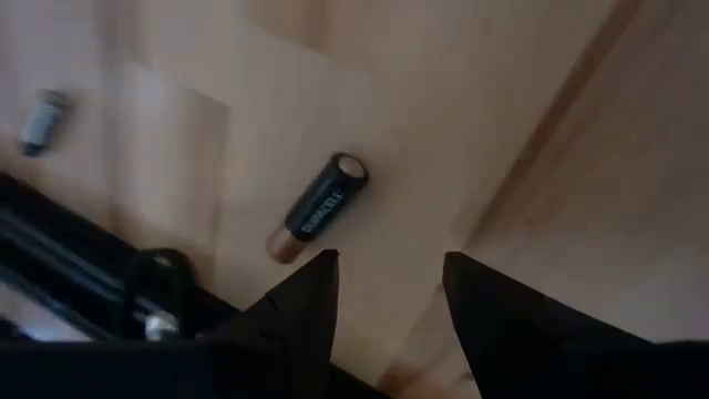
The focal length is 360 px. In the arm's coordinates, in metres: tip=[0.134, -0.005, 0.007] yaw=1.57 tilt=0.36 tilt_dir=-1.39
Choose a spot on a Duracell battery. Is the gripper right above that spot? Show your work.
Duracell battery: pixel (338, 183)
Spot straight below the gripper: (404, 238)
Gap right in the image ~ -0.021 m
Gap up in the image ~ 0.020 m
Image right, in the arm's axes = (cos(yaw), sin(yaw)) = (cos(1.57), sin(1.57)) = (0.001, 1.000)
Image up, in the arm's axes = (-sin(yaw), cos(yaw)) = (-1.000, 0.001)
Move = gap right * image right + gap up * image up = -0.021 * (0.001, 1.000) + 0.020 * (-1.000, 0.001) = (-0.020, -0.021) m
New position = tip + move = (0.134, -0.005) + (-0.020, -0.021) = (0.114, -0.026) m
Length of the move = sqrt((-0.020)**2 + (-0.021)**2) = 0.029 m
Lined up (within 0.02 m)? 0.029 >= 0.02, so no
